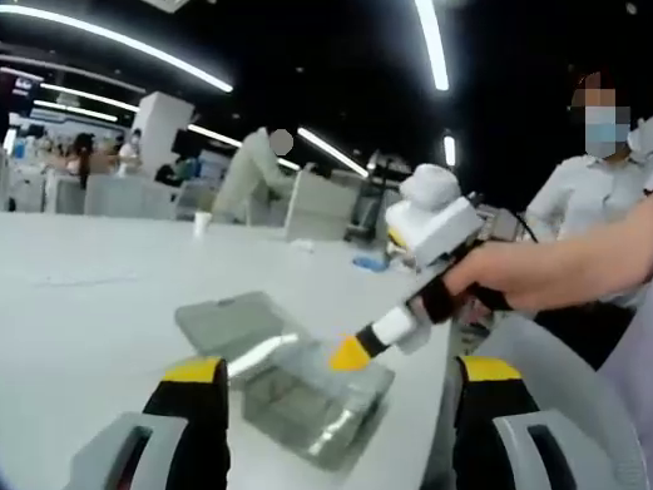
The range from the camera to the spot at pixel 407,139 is 181.0 inches.
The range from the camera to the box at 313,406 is 10.0 inches.
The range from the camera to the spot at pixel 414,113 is 143.7 inches.
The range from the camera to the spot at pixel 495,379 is 2.9 inches.
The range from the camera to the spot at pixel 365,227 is 91.2 inches.
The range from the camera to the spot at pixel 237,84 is 153.2 inches.
